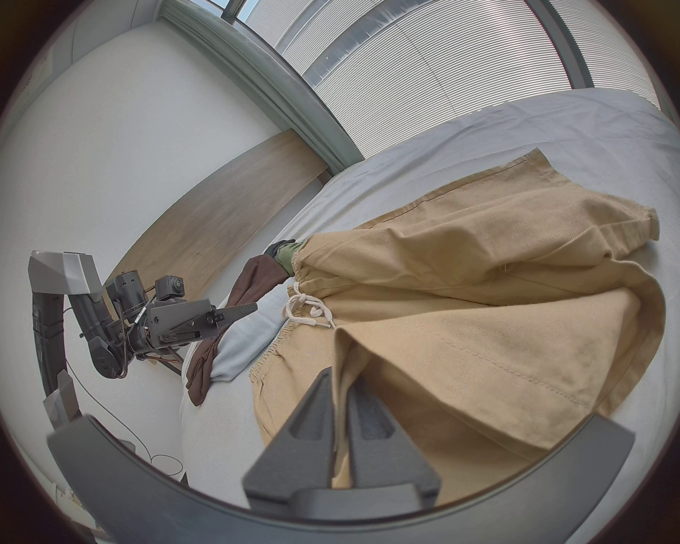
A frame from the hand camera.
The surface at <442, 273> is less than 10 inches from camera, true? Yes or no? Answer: Yes
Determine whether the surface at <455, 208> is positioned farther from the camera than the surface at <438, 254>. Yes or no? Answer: Yes
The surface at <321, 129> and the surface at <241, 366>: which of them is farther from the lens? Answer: The surface at <321, 129>
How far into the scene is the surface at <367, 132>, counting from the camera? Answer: 38.0 inches
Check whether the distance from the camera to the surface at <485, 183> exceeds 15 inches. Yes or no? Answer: No
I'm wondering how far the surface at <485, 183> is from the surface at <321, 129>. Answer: 43.5 inches
